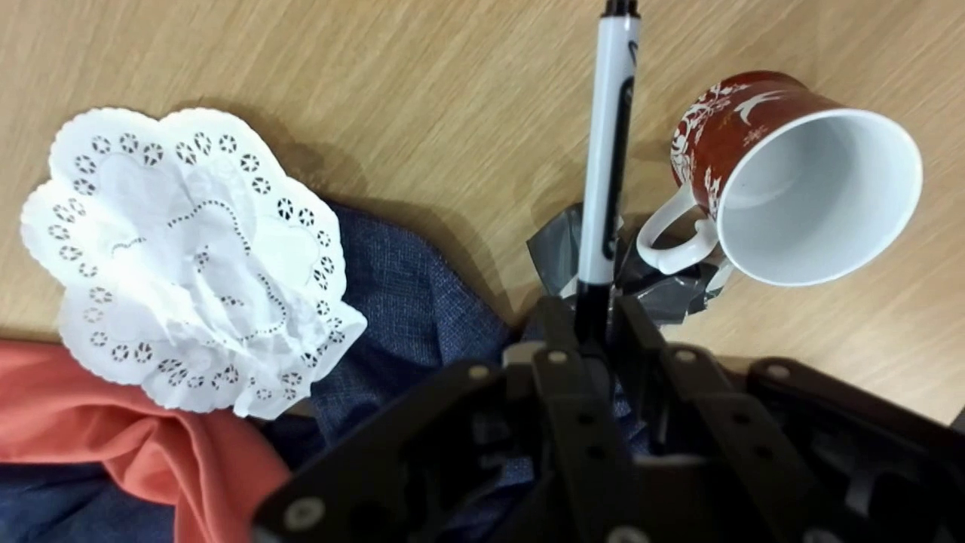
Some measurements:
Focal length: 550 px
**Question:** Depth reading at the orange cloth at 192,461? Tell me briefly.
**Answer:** Roughly 41.3 cm.

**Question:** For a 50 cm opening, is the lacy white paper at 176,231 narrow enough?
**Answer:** yes

